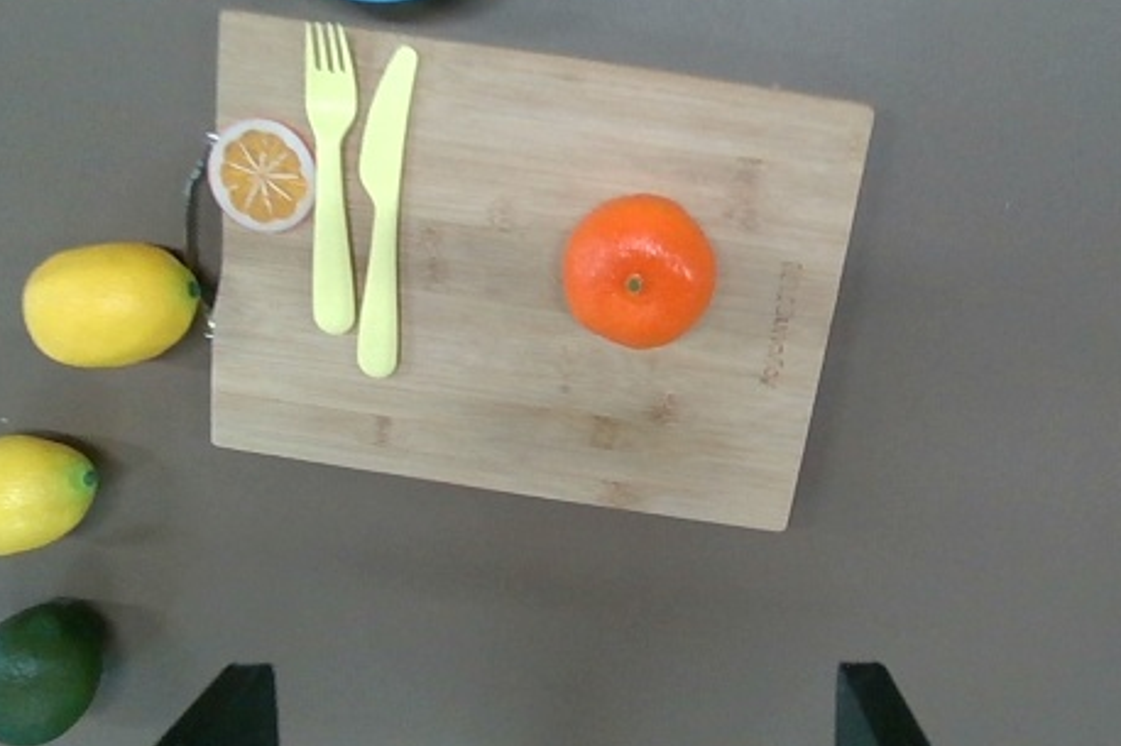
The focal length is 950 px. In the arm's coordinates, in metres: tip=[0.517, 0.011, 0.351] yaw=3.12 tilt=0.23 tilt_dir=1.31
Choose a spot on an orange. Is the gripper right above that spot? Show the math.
Orange: pixel (637, 260)
Spot straight below the gripper: (631, 267)
Gap right in the picture ≈ 0.003 m
Gap up in the picture ≈ 0.003 m
Picture right, in the arm's axes = (cos(yaw), sin(yaw)) = (cos(3.12), sin(3.12)) = (-1.000, 0.022)
Picture up, in the arm's axes = (-sin(yaw), cos(yaw)) = (-0.022, -1.000)
Move = gap right × picture right + gap up × picture up = 0.003 × (-1.000, 0.022) + 0.003 × (-0.022, -1.000) = (-0.003, -0.003) m
New position = tip + move = (0.517, 0.011) + (-0.003, -0.003) = (0.514, 0.008) m
Length of the move = √((-0.003)² + (-0.003)²) = 0.004 m
Lined up (within 0.02 m)? 0.004 < 0.02, so yes
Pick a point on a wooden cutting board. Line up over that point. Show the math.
Wooden cutting board: pixel (505, 399)
Spot straight below the gripper: (631, 267)
Gap right in the picture ≈ -0.072 m
Gap up in the picture ≈ -0.090 m
Picture right, in the arm's axes = (cos(yaw), sin(yaw)) = (cos(3.12), sin(3.12)) = (-1.000, 0.022)
Picture up, in the arm's axes = (-sin(yaw), cos(yaw)) = (-0.022, -1.000)
Move = gap right × picture right + gap up × picture up = -0.072 × (-1.000, 0.022) + (-0.090) × (-0.022, -1.000) = (0.074, 0.088) m
New position = tip + move = (0.517, 0.011) + (0.074, 0.088) = (0.591, 0.099) m
Length of the move = √(0.074² + 0.088²) = 0.115 m
Lined up already (within 0.02 m)? 0.115 ≥ 0.02, so no
